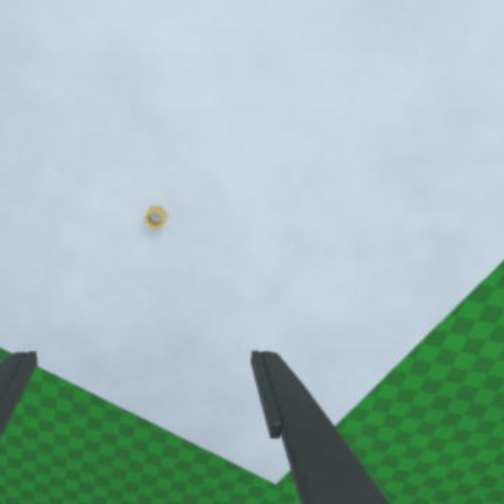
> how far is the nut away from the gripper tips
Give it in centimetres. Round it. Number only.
18
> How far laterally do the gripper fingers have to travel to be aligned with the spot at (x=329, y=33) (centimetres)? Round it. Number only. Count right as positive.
+9
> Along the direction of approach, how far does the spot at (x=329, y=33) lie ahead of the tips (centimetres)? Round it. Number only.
16
